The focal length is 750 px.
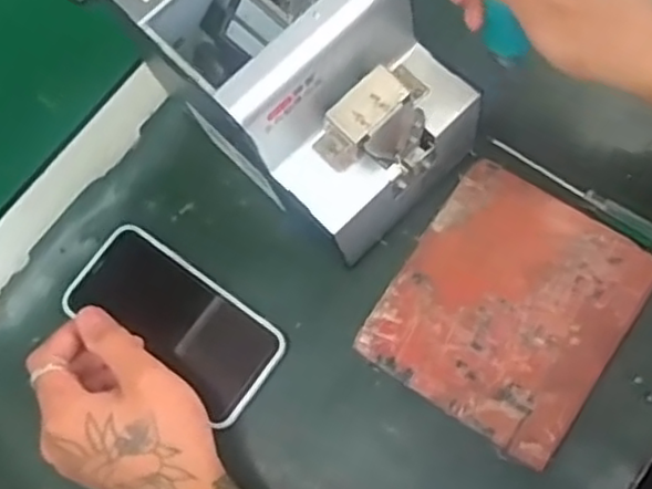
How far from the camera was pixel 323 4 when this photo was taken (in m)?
0.390

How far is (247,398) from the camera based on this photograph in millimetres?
484

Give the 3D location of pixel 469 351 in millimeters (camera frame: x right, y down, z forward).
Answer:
(84, 62, 434)

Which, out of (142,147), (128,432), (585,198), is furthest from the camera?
(142,147)

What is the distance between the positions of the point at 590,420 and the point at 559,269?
96 millimetres

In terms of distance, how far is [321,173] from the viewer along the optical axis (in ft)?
1.434

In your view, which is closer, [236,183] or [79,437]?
[79,437]

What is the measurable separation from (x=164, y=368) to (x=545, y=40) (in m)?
0.283

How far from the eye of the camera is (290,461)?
0.475 m

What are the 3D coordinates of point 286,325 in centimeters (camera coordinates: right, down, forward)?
(-2.6, 5.3, 49.3)

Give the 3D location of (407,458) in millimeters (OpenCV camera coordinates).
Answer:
(51, 133, 463)

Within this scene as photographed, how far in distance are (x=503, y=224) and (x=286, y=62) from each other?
0.164 metres

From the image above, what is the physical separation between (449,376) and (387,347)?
0.040 meters

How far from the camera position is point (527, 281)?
43.8 cm

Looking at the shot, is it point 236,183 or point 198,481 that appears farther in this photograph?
point 236,183

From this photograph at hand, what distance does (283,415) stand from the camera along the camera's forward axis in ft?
1.576

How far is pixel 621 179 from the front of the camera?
0.496 meters

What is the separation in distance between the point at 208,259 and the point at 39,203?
130mm

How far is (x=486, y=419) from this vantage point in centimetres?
42.3

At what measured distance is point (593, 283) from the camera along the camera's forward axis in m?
0.434

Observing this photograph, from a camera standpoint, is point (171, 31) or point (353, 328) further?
point (353, 328)

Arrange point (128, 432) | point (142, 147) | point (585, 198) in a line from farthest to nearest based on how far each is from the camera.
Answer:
point (142, 147)
point (585, 198)
point (128, 432)

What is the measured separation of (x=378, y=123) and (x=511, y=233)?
0.353ft
